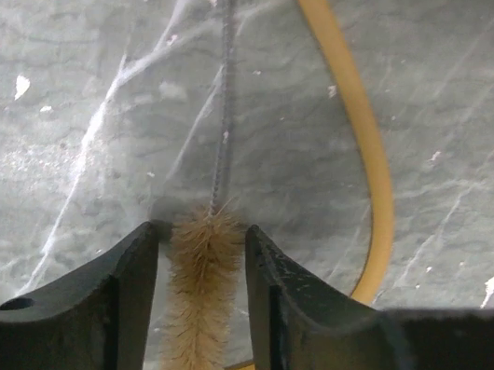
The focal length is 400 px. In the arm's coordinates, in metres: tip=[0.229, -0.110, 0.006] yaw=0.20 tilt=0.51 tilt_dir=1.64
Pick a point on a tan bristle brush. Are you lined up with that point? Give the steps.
Tan bristle brush: pixel (205, 237)
Going straight down, the gripper lands at: (200, 228)
Offset right in the image ≈ 0.002 m
Offset up in the image ≈ -0.004 m
Image right, in the arm's axes = (cos(yaw), sin(yaw)) = (cos(0.20), sin(0.20)) = (0.980, 0.199)
Image up, in the arm's axes = (-sin(yaw), cos(yaw)) = (-0.199, 0.980)
Move = offset right * image right + offset up * image up = 0.002 * (0.980, 0.199) + (-0.004) * (-0.199, 0.980) = (0.003, -0.004) m
Target = tip + move = (0.229, -0.110) + (0.003, -0.004) = (0.232, -0.114) m
Distance to move = sqrt(0.003^2 + (-0.004)^2) = 0.005 m
Lined up (within 0.02 m)? 0.005 < 0.02, so yes
